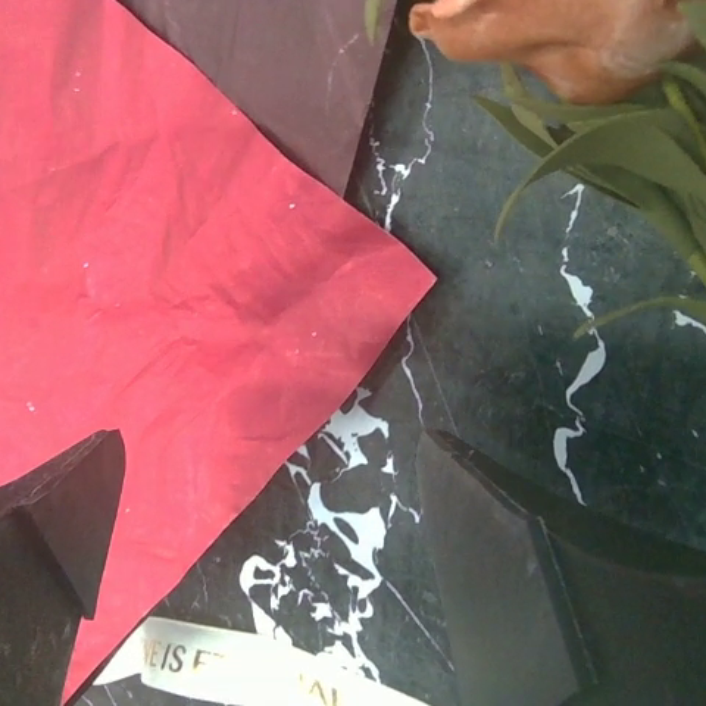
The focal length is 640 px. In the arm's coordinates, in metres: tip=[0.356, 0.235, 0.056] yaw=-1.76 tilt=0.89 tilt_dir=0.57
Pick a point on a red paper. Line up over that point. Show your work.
Red paper: pixel (75, 268)
Where the gripper would land: (320, 401)
Gap right in the image ≈ -0.099 m
Gap up in the image ≈ 0.028 m
Image right, in the arm's axes = (cos(yaw), sin(yaw)) = (cos(-1.76), sin(-1.76)) = (-0.188, -0.982)
Image up, in the arm's axes = (-sin(yaw), cos(yaw)) = (0.982, -0.188)
Move = gap right × image right + gap up × image up = -0.099 × (-0.188, -0.982) + 0.028 × (0.982, -0.188) = (0.046, 0.092) m
Target = tip + move = (0.356, 0.235) + (0.046, 0.092) = (0.402, 0.327) m
Distance to move = √(0.046² + 0.092²) = 0.103 m
Already lined up (within 0.02 m)? 0.103 ≥ 0.02, so no
